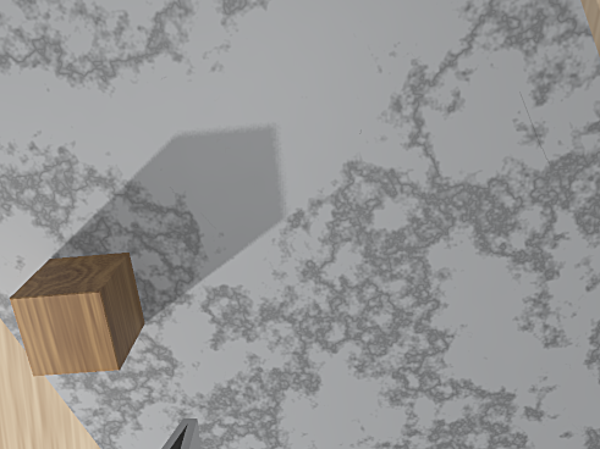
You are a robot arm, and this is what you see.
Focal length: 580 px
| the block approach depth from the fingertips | 10 cm. |
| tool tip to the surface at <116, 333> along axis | 11 cm. |
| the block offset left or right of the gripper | 11 cm left. |
